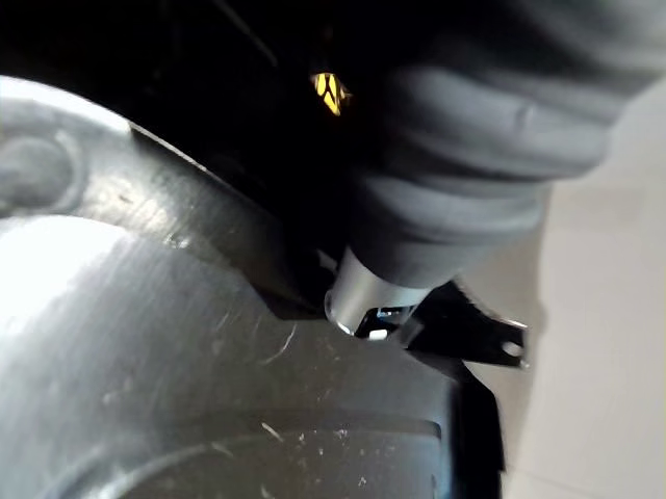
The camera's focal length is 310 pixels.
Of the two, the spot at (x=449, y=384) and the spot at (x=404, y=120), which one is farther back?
The spot at (x=449, y=384).

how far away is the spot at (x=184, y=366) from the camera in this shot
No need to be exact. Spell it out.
Four inches.

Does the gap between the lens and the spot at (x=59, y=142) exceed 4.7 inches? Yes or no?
No.

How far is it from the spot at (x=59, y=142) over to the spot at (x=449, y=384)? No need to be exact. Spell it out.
Seven inches.

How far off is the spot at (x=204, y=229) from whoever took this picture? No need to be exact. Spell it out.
Four inches.

